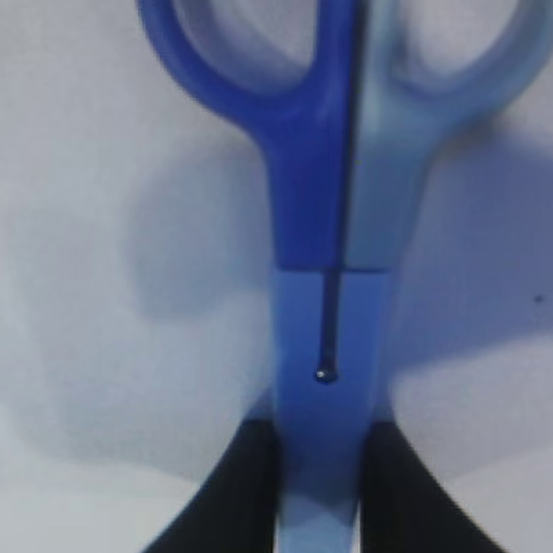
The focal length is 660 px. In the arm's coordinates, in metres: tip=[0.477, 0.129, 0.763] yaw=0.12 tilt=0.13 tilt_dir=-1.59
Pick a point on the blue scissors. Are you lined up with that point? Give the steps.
Blue scissors: pixel (333, 266)
Going straight down, the gripper lands at: (319, 469)
Gap right in the image: about 0.001 m
Gap up in the image: about 0.045 m
Image right, in the arm's axes = (cos(yaw), sin(yaw)) = (cos(0.12), sin(0.12)) = (0.993, 0.120)
Image up, in the arm's axes = (-sin(yaw), cos(yaw)) = (-0.120, 0.993)
Move = gap right * image right + gap up * image up = 0.001 * (0.993, 0.120) + 0.045 * (-0.120, 0.993) = (-0.004, 0.045) m
Goal = tip + move = (0.477, 0.129) + (-0.004, 0.045) = (0.473, 0.174) m
Length of the move = sqrt((-0.004)^2 + 0.045^2) = 0.045 m
Lined up (within 0.02 m)? 0.045 >= 0.02, so no
